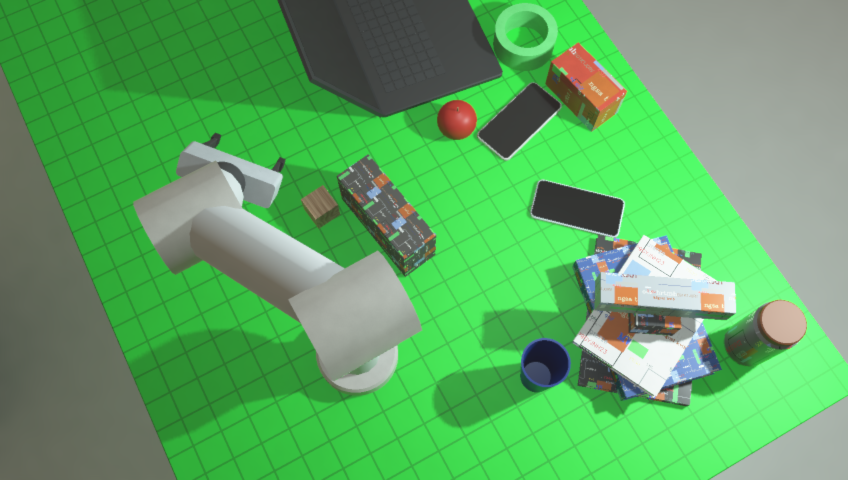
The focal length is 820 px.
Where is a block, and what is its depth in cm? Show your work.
Location: (320, 206)
Endpoints: (311, 192), (330, 220)
Span in the image = √((330 - 311)² + (220 - 192)²) = 34 px
Physical span ≈ 5.5 cm
Distance from the camera = focal length · physical span / span in the image = 820 · 5.5 / 34 = 132.6 cm
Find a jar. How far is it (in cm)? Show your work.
Location: (765, 333)
Endpoints: (751, 312), (778, 353)
Span in the image = √((778 - 751)² + (353 - 312)²) = 49 px
Physical span ≈ 6.8 cm
Distance from the camera = focal length · physical span / span in the image = 820 · 6.8 / 49 = 113.8 cm
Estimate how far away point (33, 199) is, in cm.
213.7
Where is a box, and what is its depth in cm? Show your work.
Location: (387, 215)
Endpoints: (349, 168), (425, 261)
Span in the image = √((425 - 349)² + (261 - 168)²) = 120 px
Physical span ≈ 18.8 cm
Distance from the camera = focal length · physical span / span in the image = 820 · 18.8 / 120 = 128.5 cm
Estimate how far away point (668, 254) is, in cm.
126.7
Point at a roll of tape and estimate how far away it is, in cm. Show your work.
Location: (529, 20)
Endpoints: (495, 29), (554, 44)
Span in the image = √((554 - 495)² + (44 - 29)²) = 61 px
Physical span ≈ 10.5 cm
Distance from the camera = focal length · physical span / span in the image = 820 · 10.5 / 61 = 141.1 cm
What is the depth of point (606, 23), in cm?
232.5
